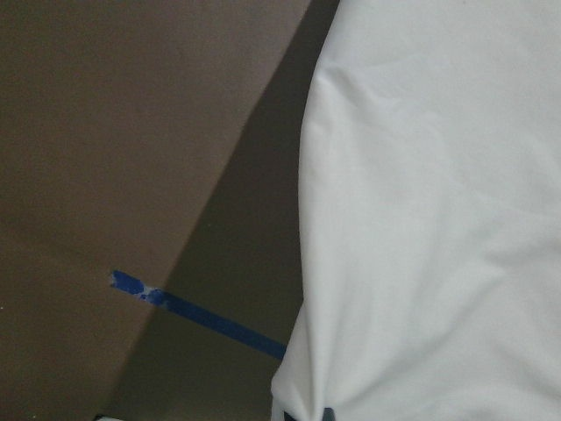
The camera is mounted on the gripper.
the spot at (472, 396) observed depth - 23 cm
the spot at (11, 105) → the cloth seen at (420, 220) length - 23 cm
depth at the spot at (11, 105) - 22 cm
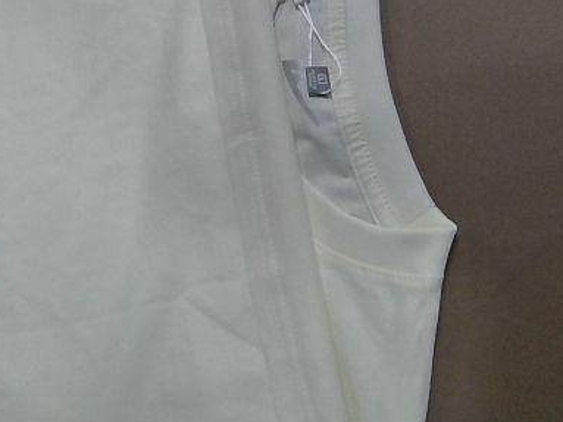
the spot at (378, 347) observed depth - 32 cm
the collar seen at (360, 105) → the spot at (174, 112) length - 10 cm
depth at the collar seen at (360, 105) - 32 cm
